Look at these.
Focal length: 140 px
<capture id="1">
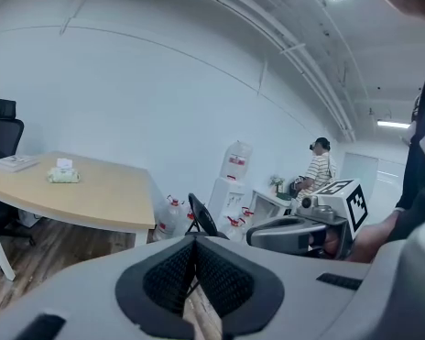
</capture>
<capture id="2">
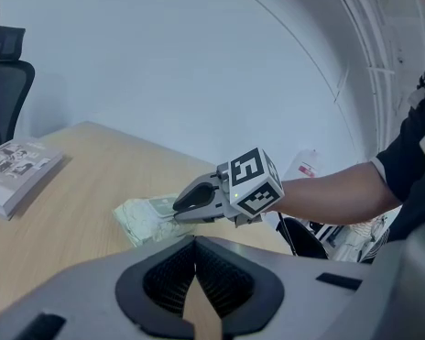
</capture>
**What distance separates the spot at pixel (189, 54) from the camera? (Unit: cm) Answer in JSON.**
{"value_cm": 72.1}

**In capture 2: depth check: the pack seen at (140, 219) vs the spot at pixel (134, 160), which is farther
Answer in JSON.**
{"value": "spot at pixel (134, 160)"}

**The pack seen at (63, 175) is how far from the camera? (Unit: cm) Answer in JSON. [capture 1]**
{"value_cm": 47.6}

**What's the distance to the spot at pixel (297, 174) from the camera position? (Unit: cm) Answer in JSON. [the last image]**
{"value_cm": 145.8}

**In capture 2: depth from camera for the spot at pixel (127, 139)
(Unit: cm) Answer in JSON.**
{"value_cm": 69.8}

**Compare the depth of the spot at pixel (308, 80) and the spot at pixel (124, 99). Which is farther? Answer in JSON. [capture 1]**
{"value": "spot at pixel (308, 80)"}

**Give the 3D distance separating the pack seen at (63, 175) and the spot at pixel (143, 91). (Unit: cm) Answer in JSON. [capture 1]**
{"value_cm": 112.1}

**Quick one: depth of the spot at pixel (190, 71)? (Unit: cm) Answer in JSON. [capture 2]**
{"value_cm": 77.1}

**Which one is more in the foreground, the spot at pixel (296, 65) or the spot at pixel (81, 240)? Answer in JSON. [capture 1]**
{"value": "spot at pixel (81, 240)"}

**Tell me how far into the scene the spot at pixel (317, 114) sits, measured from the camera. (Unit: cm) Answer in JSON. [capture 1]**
{"value_cm": 278.2}

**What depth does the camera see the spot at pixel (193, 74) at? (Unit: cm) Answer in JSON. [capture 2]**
{"value_cm": 78.5}

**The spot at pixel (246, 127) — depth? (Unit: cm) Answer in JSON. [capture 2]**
{"value_cm": 110.5}

